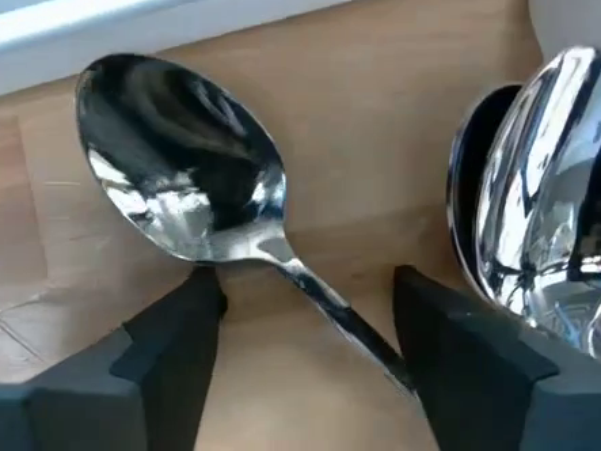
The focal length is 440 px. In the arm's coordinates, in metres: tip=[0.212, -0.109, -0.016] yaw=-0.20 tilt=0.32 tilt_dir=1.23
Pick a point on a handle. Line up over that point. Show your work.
Handle: pixel (343, 317)
Spot straight below the gripper: (308, 287)
Error right in the picture ≈ 0.006 m
Error up in the picture ≈ -0.004 m
Picture right, in the arm's axes = (cos(yaw), sin(yaw)) = (cos(-0.20), sin(-0.20)) = (0.980, -0.199)
Picture up, in the arm's axes = (-sin(yaw), cos(yaw)) = (0.199, 0.980)
Move = error right × picture right + error up × picture up = 0.006 × (0.980, -0.199) + (-0.004) × (0.199, 0.980) = (0.005, -0.005) m
Target = tip + move = (0.212, -0.109) + (0.005, -0.005) = (0.217, -0.114) m
Distance to move = √(0.005² + (-0.005)²) = 0.007 m
Lined up before moving (within 0.02 m)? 0.007 < 0.02, so yes
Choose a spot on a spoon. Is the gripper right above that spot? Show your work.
Spoon: pixel (185, 160)
Spot straight below the gripper: (308, 287)
Error right in the picture ≈ -0.028 m
Error up in the picture ≈ 0.030 m
Picture right, in the arm's axes = (cos(yaw), sin(yaw)) = (cos(-0.20), sin(-0.20)) = (0.980, -0.199)
Picture up, in the arm's axes = (-sin(yaw), cos(yaw)) = (0.199, 0.980)
Move = error right × picture right + error up × picture up = -0.028 × (0.980, -0.199) + 0.030 × (0.199, 0.980) = (-0.021, 0.035) m
Target = tip + move = (0.212, -0.109) + (-0.021, 0.035) = (0.191, -0.074) m
Distance to move = √((-0.021)² + 0.035²) = 0.041 m
Lined up (within 0.02 m)? 0.041 ≥ 0.02, so no
